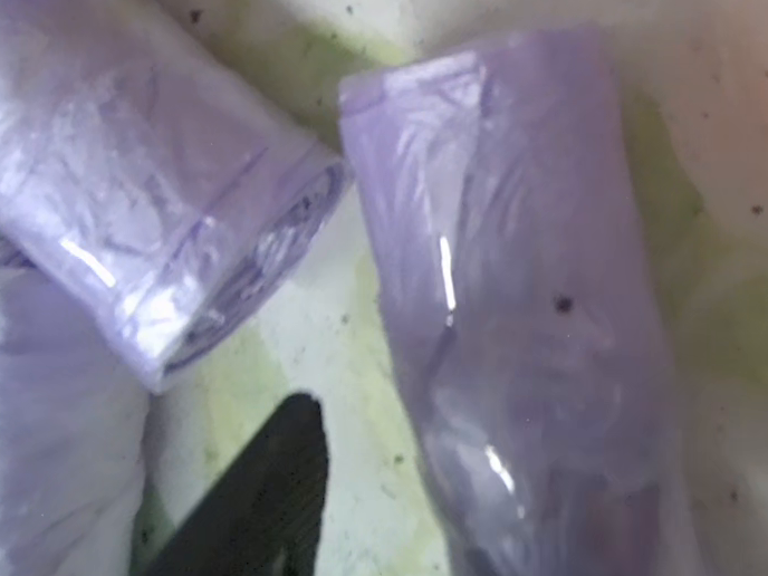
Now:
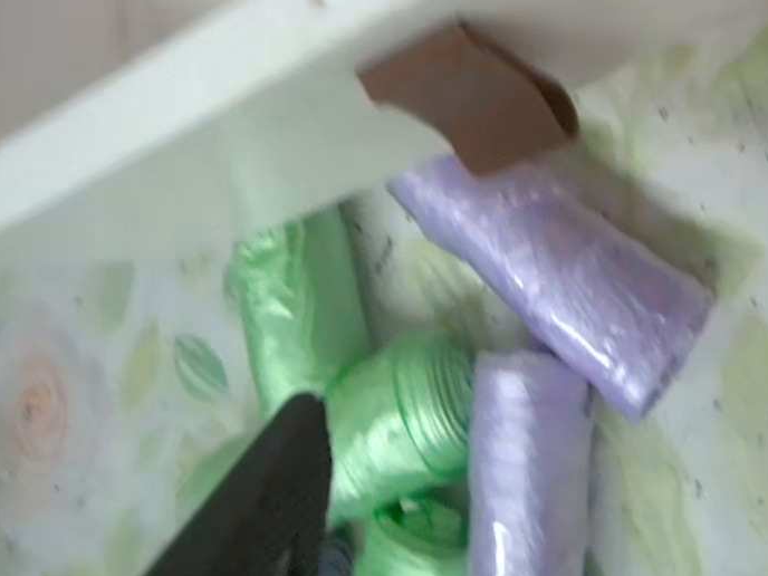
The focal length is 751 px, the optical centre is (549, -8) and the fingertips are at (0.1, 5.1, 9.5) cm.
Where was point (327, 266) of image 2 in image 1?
out of view
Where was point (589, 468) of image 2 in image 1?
[145, 403]
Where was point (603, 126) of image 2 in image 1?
out of view
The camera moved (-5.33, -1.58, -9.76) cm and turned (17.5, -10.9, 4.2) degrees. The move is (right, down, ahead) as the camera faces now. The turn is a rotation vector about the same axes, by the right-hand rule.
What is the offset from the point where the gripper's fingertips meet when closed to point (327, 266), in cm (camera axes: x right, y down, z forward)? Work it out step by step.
In image 1: out of view, so can't triangulate
Estimated depth: about 25.1 cm
Right of the camera: about -7.4 cm
Down from the camera: about 8.5 cm
Offset = (right, down, depth) - fingertips = (-7.4, 8.5, 25.1) - (0.1, 5.1, 9.5) = (-7.5, 3.4, 15.6) cm
Between the fingers? no
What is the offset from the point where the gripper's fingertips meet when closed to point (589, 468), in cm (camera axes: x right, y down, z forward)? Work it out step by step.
In image 1: (145, 403)
Lens distortion: small
Without the rotation = (145, 403) rotated by (-17.5, 10.9, -4.2) degrees = (282, 746)
Disparity in x = 282 - 589 = -307 px
Pixels from centre = 282 - 549 = -267 px
Depth = (focal length * move right - pixels from centre * move ahead) / disparity = (751 * (-5.33) - (-267) * (-9.76)) / (-307) = (-4002.83 - 2605.92) / (-307) = -6608.75 / (-307) = 21.5 cm
Right of the camera: about 1.2 cm
Down from the camera: about 12.7 cm
Offset = (right, down, depth) - fingertips = (1.2, 12.7, 21.5) - (0.1, 5.1, 9.5) = (1.1, 7.6, 12.0) cm
Between the fingers? no
